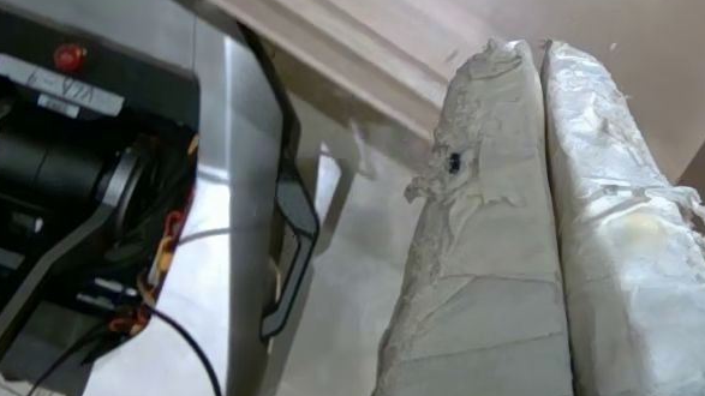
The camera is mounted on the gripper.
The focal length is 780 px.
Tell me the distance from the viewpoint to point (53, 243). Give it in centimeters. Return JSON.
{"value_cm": 87}
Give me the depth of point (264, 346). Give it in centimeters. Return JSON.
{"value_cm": 87}
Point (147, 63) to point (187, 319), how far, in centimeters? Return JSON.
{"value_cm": 26}
